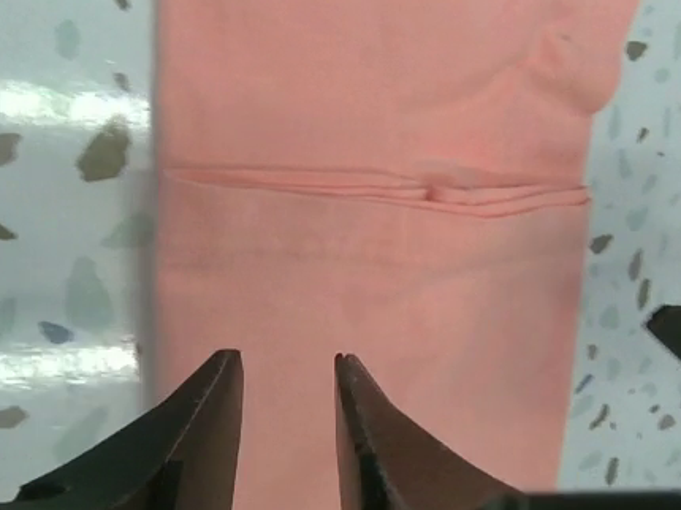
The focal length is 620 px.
- sensor-to-point (651, 194) distance: 37.4 centimetres
- closer: point (494, 163) or point (678, 167): Point (494, 163)
- point (59, 371) vs point (296, 156) nearer camera: Point (59, 371)
- estimated depth of point (653, 254): 38.6 centimetres
- point (494, 163)–point (59, 371) distance: 21.1 centimetres
- point (678, 167) ↔ point (243, 18) distance: 29.5 centimetres
- 3D dist point (651, 194) to point (653, 254): 3.9 centimetres
